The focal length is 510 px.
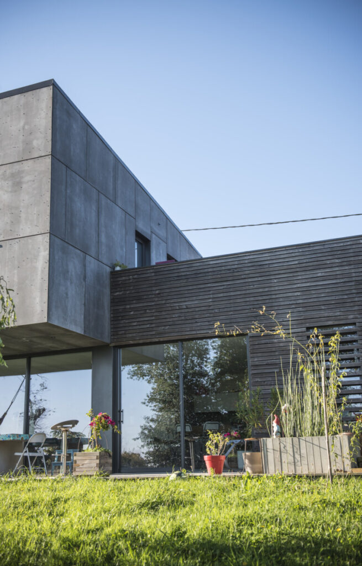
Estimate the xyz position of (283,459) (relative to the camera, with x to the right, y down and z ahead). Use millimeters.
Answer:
(1069, 1836, 5332)

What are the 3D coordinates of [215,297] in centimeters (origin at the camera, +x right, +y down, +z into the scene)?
(54, 22, 805)

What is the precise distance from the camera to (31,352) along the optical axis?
8.92m

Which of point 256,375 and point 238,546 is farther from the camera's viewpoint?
point 256,375

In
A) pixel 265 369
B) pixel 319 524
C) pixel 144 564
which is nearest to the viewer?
pixel 144 564

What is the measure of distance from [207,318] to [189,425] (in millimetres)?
1644

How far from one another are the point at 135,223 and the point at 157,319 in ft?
8.70

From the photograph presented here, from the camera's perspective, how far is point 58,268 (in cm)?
729

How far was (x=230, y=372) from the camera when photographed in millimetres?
7859

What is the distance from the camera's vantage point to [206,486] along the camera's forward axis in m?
4.52

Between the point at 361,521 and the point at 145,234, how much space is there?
813 centimetres

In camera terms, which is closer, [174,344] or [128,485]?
[128,485]

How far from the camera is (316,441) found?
17.1 feet

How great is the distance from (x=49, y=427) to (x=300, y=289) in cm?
470

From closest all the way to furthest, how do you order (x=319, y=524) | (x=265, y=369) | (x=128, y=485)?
(x=319, y=524), (x=128, y=485), (x=265, y=369)

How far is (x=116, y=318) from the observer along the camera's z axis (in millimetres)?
8547

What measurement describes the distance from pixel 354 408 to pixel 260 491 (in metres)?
3.24

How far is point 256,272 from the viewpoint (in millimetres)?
7895

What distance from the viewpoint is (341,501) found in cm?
356

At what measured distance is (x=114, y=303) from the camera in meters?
8.65

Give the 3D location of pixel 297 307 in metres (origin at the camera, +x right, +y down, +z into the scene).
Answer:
(1.71, 0.36, 7.55)

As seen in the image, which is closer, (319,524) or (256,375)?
(319,524)

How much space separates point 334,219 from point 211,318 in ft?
13.7
